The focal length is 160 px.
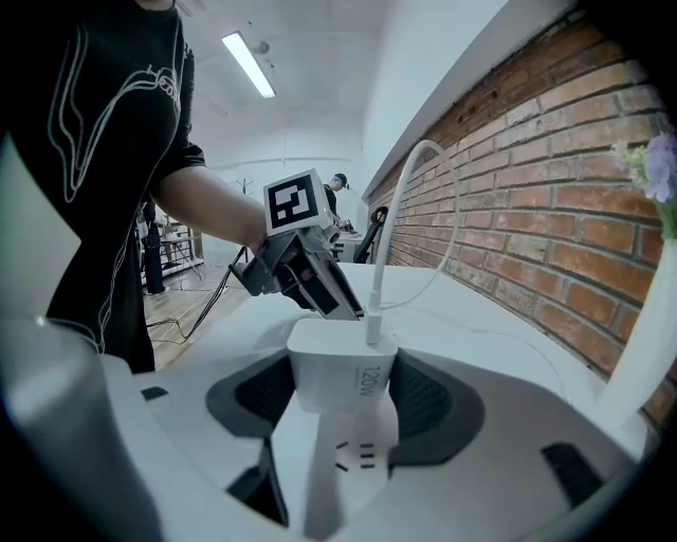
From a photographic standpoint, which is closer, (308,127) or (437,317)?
(437,317)

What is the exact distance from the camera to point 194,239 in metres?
2.787

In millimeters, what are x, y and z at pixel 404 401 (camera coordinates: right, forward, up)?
(34, 66, -70)

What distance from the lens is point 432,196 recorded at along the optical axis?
2.268ft

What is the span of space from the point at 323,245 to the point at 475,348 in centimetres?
28.0

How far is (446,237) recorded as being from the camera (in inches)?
22.66

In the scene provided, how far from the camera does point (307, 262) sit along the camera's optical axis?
0.169 meters

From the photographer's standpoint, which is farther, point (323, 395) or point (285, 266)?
point (285, 266)

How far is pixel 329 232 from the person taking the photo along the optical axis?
20.9 centimetres

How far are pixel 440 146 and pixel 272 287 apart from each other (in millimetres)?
905

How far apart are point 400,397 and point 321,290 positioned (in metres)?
0.123

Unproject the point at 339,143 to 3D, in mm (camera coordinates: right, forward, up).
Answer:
(-2, 2494, 2327)

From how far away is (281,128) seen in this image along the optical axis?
2398 mm

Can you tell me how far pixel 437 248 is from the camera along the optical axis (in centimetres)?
64.4

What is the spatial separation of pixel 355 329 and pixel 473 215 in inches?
23.25

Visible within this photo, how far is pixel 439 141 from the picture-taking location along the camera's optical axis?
565 mm

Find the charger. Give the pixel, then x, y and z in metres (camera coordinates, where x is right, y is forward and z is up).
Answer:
[340,365], at (0.000, 0.073, -0.048)
